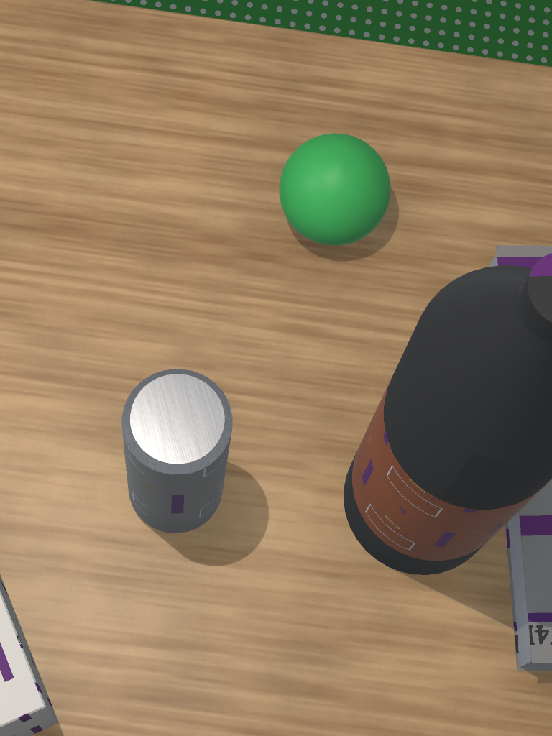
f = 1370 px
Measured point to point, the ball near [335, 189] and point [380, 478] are 19.0 centimeters apart.
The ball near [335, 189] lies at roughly 78.2 centimeters from the camera.
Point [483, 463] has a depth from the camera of 56.4 centimeters.
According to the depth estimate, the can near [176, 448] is 65.0 centimeters from the camera.
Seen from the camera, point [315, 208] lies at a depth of 78.7 centimeters.
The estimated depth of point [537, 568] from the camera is 74.7 centimeters.
